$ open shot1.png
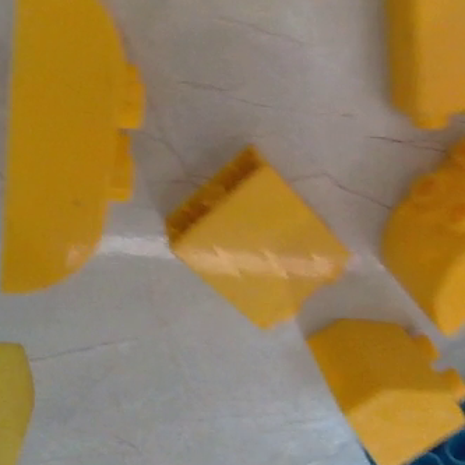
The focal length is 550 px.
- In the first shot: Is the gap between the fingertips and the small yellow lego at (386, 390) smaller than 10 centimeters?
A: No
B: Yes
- B: Yes
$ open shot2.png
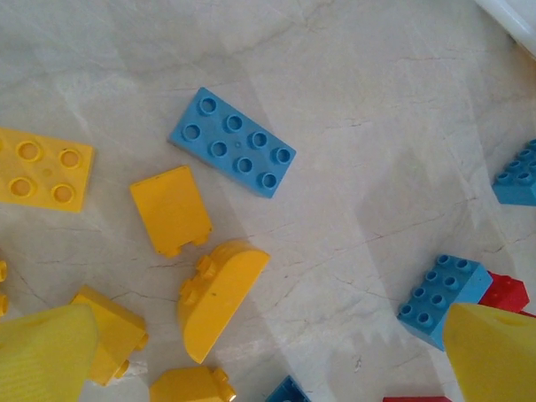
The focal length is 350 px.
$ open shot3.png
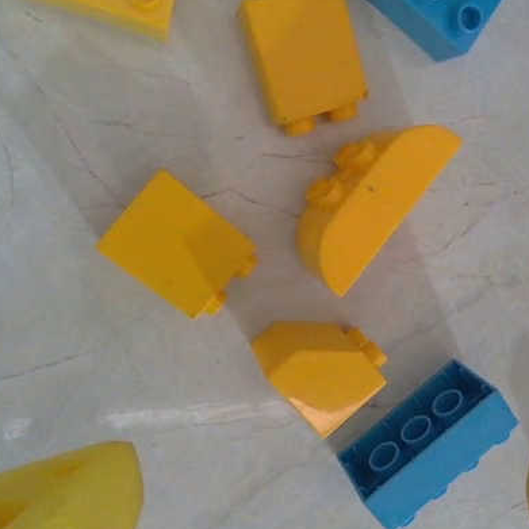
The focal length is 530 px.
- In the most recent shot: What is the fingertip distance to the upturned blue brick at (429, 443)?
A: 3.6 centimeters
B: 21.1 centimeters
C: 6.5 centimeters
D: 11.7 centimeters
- D: 11.7 centimeters
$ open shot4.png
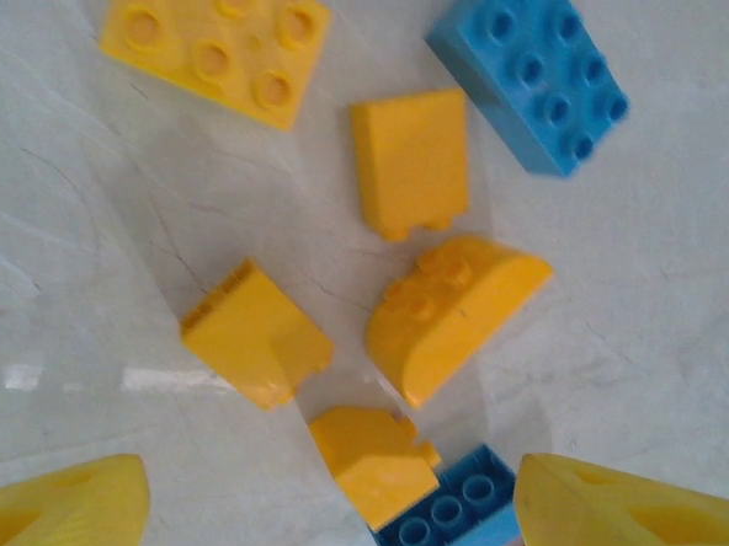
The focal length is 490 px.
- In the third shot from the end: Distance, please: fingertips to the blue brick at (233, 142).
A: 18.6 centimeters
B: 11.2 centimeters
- B: 11.2 centimeters
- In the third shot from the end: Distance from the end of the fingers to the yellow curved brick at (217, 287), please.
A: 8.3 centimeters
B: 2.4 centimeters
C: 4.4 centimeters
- A: 8.3 centimeters
